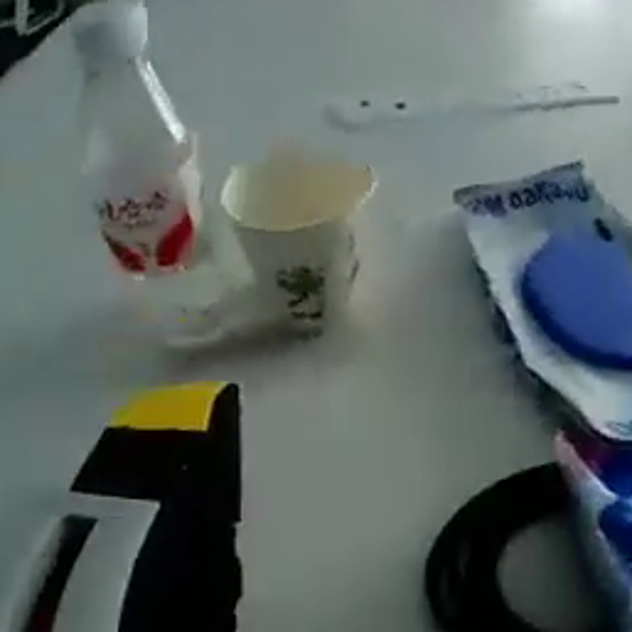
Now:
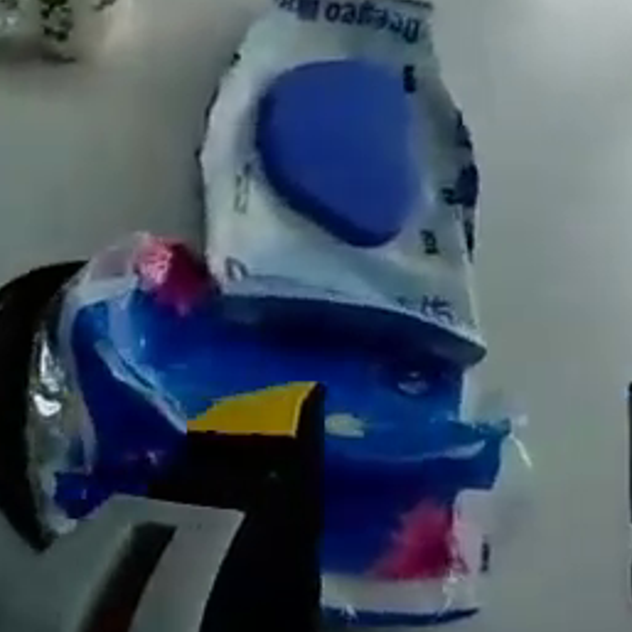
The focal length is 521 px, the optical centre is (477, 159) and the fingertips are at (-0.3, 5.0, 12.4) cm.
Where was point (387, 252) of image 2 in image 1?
out of view
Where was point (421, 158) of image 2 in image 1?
out of view
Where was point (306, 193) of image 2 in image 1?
[607, 352]
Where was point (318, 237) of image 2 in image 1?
out of view
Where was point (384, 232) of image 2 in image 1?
out of view
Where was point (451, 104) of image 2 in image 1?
out of view
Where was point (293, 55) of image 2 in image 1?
[518, 251]
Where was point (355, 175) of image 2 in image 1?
[626, 322]
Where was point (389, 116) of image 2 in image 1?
[611, 266]
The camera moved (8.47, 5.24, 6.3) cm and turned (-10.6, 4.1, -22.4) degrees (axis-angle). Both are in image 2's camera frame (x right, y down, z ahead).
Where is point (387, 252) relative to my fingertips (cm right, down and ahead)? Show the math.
Match in image 1: out of view, so can't triangulate
Estimated depth ≈ 20.8 cm
Right of the camera = (x − centre x) × depth ÷ focal length = (387 − 477) × 20.8 ÷ 521 = -3.6 cm
Down from the camera = (y − centre y) × depth ÷ focal length = (252 − 159) × 20.8 ÷ 521 = 3.7 cm
Offset = (right, down, depth) − fingertips = (-3.6, 3.7, 20.8) − (-0.3, 5.0, 12.4) = (-3.3, -1.3, 8.4) cm
Would the fingertips close on that exact spot? no
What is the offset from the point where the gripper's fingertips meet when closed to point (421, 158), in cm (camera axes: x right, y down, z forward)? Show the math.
Match in image 1: out of view, so can't triangulate
Estimated depth ≈ 24.9 cm
Right of the camera = (x − centre x) × depth ÷ focal length = (421 − 477) × 24.9 ÷ 521 = -2.7 cm
Down from the camera = (y − centre y) × depth ÷ focal length = (158 − 159) × 24.9 ÷ 521 = 0.0 cm
Offset = (right, down, depth) − fingertips = (-2.7, 0.0, 24.9) − (-0.3, 5.0, 12.4) = (-2.4, -5.0, 12.5) cm
Would the fingertips close on that exact spot? no
